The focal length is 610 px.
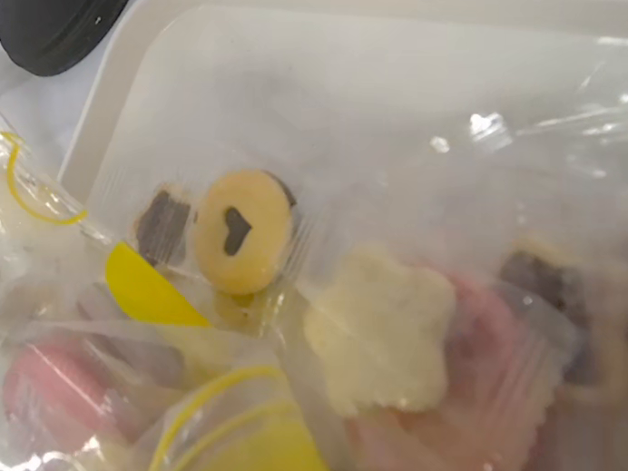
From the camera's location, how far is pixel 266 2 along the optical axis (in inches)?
6.95

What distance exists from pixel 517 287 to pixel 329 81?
69 mm

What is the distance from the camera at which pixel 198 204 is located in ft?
0.590

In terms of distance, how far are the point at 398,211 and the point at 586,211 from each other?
34 millimetres

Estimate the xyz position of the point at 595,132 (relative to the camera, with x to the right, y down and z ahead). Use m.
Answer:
(0.048, -0.018, 0.131)

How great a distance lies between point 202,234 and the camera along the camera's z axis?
6.18 inches

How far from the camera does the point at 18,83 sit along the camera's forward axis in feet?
0.919

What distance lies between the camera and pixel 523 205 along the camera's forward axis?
0.134 metres

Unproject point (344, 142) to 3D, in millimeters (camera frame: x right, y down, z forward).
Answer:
(5, -22, 159)

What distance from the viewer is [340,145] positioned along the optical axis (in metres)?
0.160

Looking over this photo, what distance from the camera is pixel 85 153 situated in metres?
0.206

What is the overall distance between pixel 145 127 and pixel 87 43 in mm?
70

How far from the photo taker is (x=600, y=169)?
0.422ft

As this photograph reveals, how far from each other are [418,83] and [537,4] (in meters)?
0.027

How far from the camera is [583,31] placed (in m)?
0.133

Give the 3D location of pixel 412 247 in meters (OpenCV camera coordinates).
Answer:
(0.019, 0.002, 0.142)
